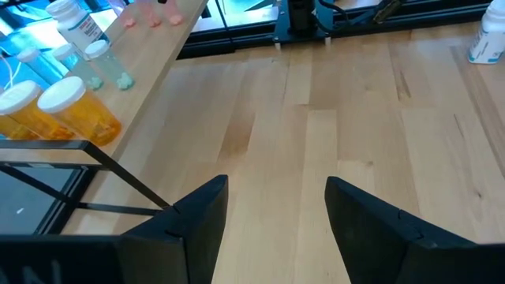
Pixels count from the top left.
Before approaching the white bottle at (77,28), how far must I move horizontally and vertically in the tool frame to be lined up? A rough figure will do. 28 centimetres to the left / 9 centimetres up
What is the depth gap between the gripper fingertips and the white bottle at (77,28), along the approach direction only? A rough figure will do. 32 centimetres
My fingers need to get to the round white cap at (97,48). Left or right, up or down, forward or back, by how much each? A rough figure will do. 20 centimetres to the left / 6 centimetres up / 22 centimetres forward
